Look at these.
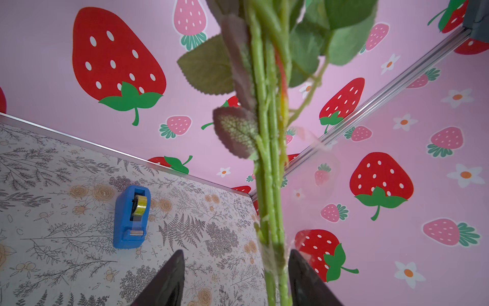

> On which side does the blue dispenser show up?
left
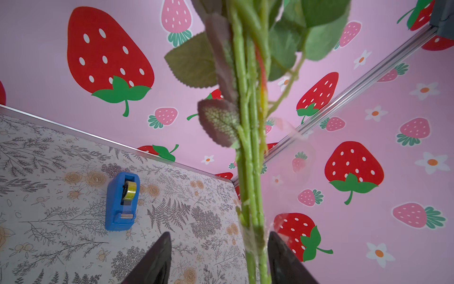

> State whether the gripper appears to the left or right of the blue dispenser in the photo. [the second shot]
right
